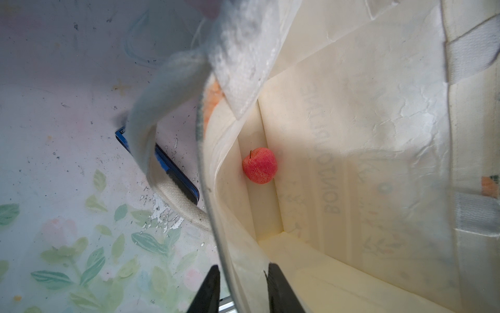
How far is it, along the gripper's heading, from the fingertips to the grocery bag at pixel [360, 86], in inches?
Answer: Close to 6.2 in.
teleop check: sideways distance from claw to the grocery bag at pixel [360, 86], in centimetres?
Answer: Just about 13.8 cm right.
